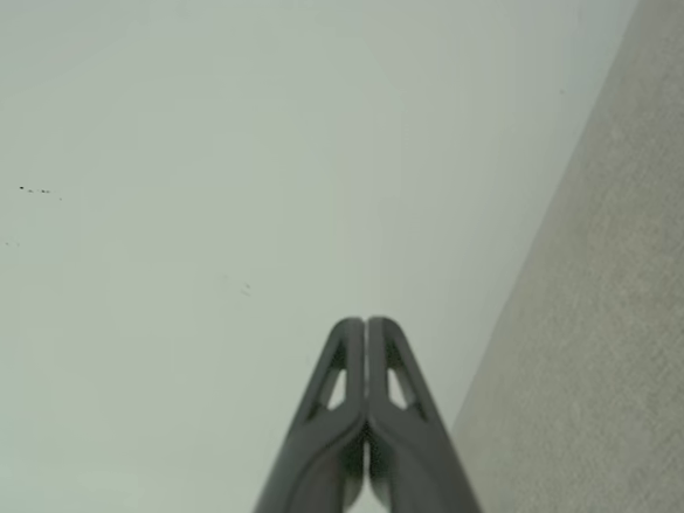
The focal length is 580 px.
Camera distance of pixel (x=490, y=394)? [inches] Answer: 17.2 inches
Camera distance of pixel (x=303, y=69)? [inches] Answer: 22.6 inches
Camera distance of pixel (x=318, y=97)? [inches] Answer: 23.1 inches
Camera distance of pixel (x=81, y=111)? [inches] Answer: 24.4 inches
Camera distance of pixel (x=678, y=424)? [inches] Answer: 8.2 inches
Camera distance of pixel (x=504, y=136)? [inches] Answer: 23.1 inches
